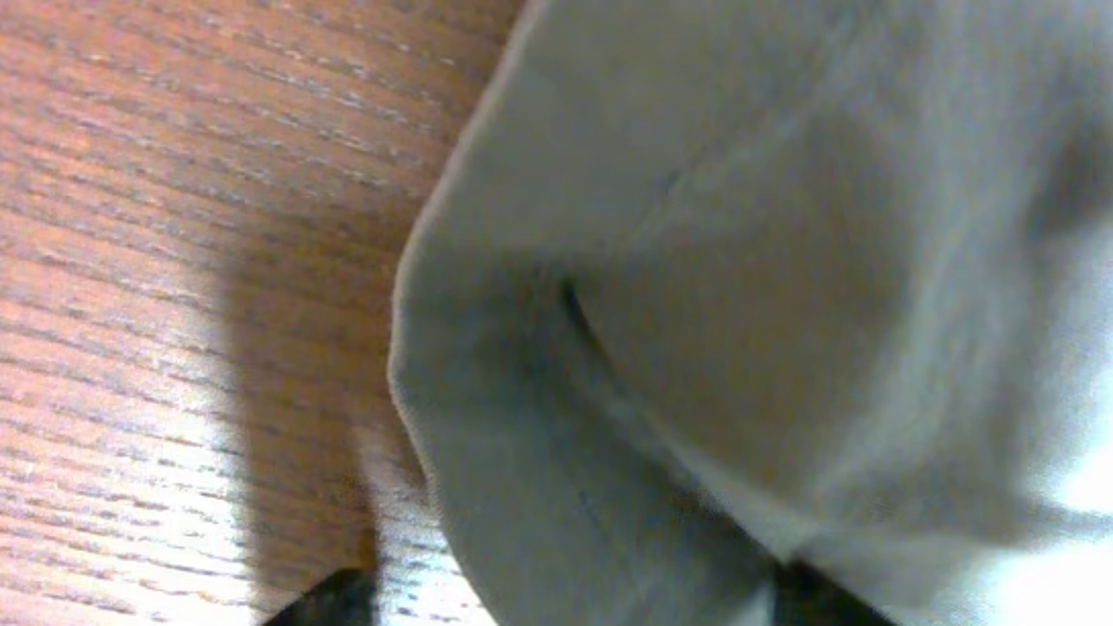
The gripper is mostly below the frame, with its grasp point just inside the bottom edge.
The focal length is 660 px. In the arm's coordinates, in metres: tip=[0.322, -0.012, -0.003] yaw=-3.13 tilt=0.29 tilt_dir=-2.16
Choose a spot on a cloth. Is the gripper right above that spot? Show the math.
Cloth: at (808, 296)
Going straight down, the gripper lands at: (563, 578)
Error right in the image ~ 0.036 m
Error up in the image ~ 0.044 m
Image right, in the arm's axes = (cos(yaw), sin(yaw)) = (cos(-3.13), sin(-3.13)) = (-1.000, -0.012)
Image up, in the arm's axes = (-sin(yaw), cos(yaw)) = (0.012, -1.000)
Move = error right * image right + error up * image up = 0.036 * (-1.000, -0.012) + 0.044 * (0.012, -1.000) = (-0.035, -0.044) m
New position = tip + move = (0.322, -0.012) + (-0.035, -0.044) = (0.287, -0.056) m
Distance to move = sqrt((-0.035)**2 + (-0.044)**2) = 0.056 m
Lined up (within 0.02 m)? 0.056 >= 0.02, so no
